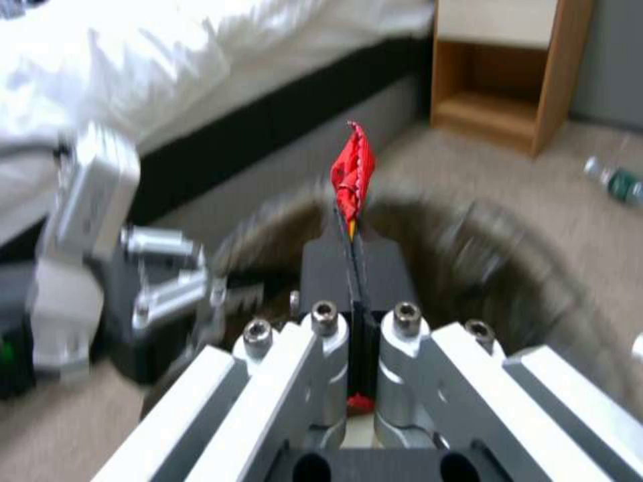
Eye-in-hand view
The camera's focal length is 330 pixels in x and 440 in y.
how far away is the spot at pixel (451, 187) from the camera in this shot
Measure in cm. 101.3 cm
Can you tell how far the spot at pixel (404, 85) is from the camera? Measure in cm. 114.8 cm
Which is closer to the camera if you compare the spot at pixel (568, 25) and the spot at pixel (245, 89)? the spot at pixel (245, 89)
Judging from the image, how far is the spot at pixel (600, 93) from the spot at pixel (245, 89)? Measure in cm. 117.1 cm
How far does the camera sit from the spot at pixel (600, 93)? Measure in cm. 108.7 cm
